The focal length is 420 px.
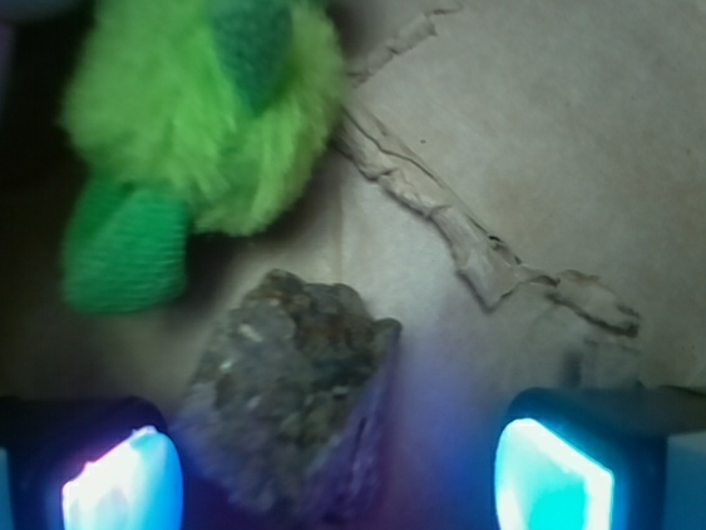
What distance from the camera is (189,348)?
8.6 centimetres

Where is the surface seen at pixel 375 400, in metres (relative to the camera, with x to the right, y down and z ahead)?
(0.004, 0.024, 0.072)

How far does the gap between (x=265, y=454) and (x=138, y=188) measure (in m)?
0.051

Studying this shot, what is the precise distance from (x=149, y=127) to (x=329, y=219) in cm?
3.9

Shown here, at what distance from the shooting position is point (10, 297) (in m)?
0.089

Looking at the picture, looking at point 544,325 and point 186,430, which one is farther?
point 544,325

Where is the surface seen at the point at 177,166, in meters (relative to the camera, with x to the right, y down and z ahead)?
(-0.030, -0.017, 0.070)

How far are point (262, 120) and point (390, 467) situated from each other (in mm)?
71

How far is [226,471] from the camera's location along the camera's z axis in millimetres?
63

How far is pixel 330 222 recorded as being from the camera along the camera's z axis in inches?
3.54

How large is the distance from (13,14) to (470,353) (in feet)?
0.374

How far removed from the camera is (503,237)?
8.9cm

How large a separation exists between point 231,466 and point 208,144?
53mm

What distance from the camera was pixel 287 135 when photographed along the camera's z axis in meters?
0.074

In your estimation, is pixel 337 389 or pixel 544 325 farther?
pixel 544 325

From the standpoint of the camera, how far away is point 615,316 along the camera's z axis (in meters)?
0.086

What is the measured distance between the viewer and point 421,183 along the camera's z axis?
0.091 meters

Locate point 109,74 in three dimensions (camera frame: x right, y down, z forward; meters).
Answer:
(-0.042, -0.034, 0.068)

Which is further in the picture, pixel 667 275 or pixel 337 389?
pixel 667 275

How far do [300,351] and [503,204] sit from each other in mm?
54

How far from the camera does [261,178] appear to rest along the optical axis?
0.075 m
